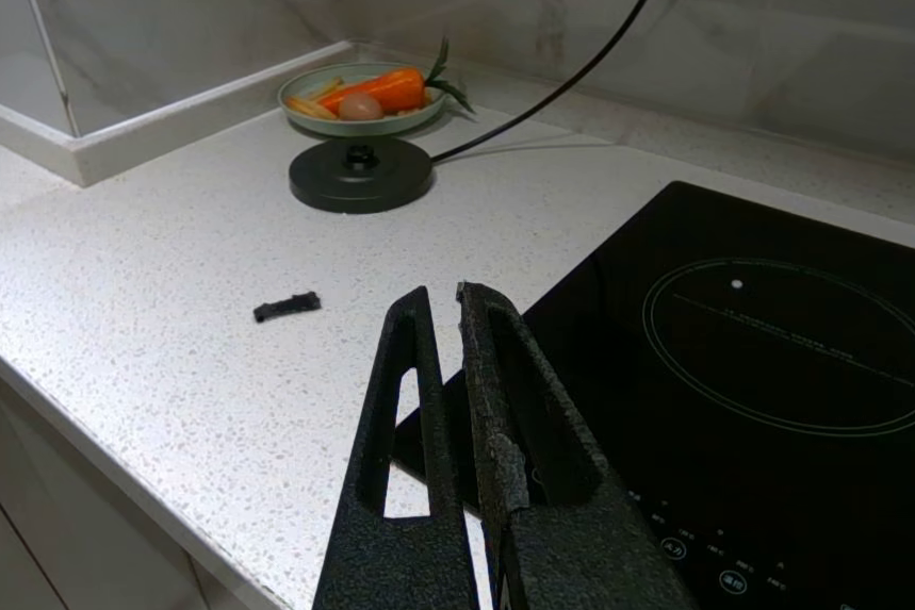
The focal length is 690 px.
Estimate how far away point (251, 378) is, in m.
0.462
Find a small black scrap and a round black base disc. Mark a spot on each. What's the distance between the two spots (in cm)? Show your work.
Small black scrap: at (301, 303), depth: about 51.9 cm
Round black base disc: at (359, 176), depth: about 65.6 cm
Difference across the image: about 13.1 cm
Depth difference = 65.6 - 51.9 = 13.7 cm
Total distance = sqrt(difference across the image^2 + depth difference^2) = sqrt(13.1^2 + 13.7^2) = 19.0 cm
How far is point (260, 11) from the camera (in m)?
0.780
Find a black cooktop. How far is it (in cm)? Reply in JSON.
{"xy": [818, 373], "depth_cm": 44.2}
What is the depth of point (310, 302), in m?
0.519
